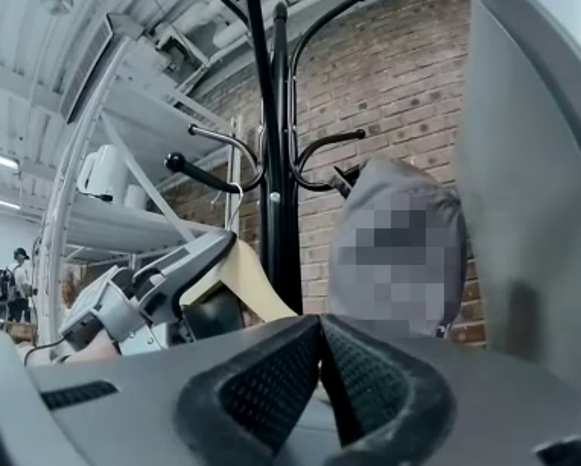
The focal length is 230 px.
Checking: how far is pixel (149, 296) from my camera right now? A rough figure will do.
0.19 metres
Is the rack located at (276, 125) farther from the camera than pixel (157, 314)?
Yes
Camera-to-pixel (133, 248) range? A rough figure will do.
1.30 metres
